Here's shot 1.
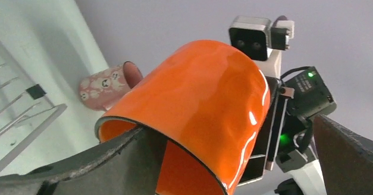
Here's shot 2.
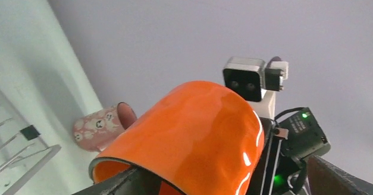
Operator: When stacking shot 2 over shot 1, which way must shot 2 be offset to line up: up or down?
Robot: Up.
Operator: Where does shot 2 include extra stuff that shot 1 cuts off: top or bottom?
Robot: Top.
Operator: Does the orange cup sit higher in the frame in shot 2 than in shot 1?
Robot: No.
